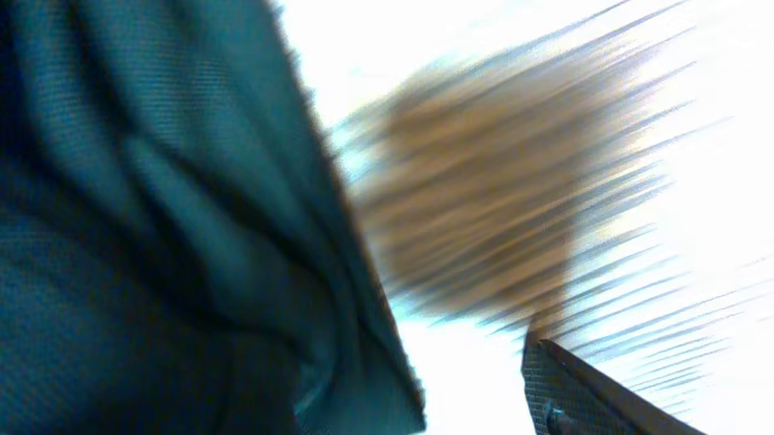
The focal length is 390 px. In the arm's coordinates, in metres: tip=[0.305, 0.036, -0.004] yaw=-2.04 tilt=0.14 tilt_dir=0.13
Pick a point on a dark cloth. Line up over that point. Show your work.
Dark cloth: at (186, 248)
Spot straight below the gripper: (383, 350)
Error right in the image ≈ -0.044 m
Error up in the image ≈ 0.028 m
Image right, in the arm's axes = (cos(yaw), sin(yaw)) = (cos(-2.04), sin(-2.04)) = (-0.452, -0.892)
Image up, in the arm's axes = (-sin(yaw), cos(yaw)) = (0.892, -0.452)
Move = error right · image right + error up · image up = -0.044 · (-0.452, -0.892) + 0.028 · (0.892, -0.452) = (0.045, 0.027) m
Target = tip + move = (0.305, 0.036) + (0.045, 0.027) = (0.350, 0.063) m
Distance to move = √(0.045² + 0.027²) = 0.052 m
Lined up to begin with (within 0.02 m)? 0.052 ≥ 0.02, so no
